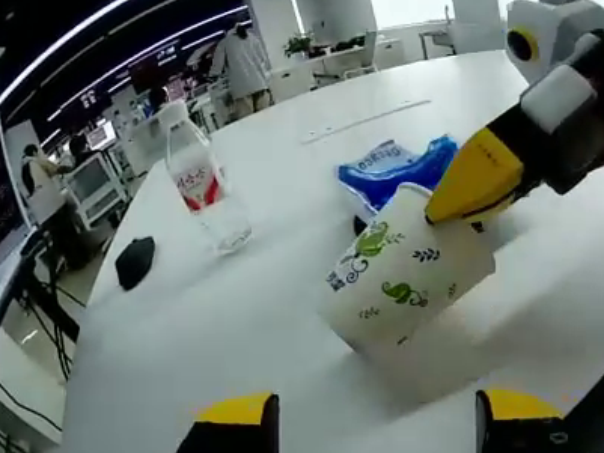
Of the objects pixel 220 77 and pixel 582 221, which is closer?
pixel 582 221

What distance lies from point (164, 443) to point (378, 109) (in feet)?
2.218

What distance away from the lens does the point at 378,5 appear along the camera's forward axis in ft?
12.326

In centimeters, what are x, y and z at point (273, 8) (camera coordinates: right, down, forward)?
(-79.7, -405.5, 494.1)

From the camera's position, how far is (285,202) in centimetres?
41.5

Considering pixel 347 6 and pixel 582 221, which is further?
pixel 347 6

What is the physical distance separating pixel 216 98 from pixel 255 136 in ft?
7.664

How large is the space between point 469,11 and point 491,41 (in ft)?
4.876

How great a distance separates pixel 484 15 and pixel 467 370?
3.319 meters

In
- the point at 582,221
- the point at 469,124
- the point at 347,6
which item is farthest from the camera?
the point at 347,6

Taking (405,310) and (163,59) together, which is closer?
(405,310)

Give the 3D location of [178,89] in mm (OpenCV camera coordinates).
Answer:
(-1389, -1450, 3010)

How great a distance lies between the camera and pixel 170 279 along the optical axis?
37.0cm

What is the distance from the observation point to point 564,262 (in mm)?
183

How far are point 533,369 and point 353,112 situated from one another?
25.65 inches

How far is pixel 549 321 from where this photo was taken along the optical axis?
0.154m

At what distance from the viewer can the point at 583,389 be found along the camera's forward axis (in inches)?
4.26

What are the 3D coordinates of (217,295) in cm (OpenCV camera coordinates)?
(-8.7, 6.7, 30.8)

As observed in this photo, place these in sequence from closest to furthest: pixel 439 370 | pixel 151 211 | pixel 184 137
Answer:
pixel 439 370, pixel 184 137, pixel 151 211

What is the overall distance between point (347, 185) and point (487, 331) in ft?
0.507

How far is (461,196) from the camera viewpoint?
12.1 centimetres

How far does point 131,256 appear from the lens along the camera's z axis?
40.7cm

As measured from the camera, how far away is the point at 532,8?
11.3cm
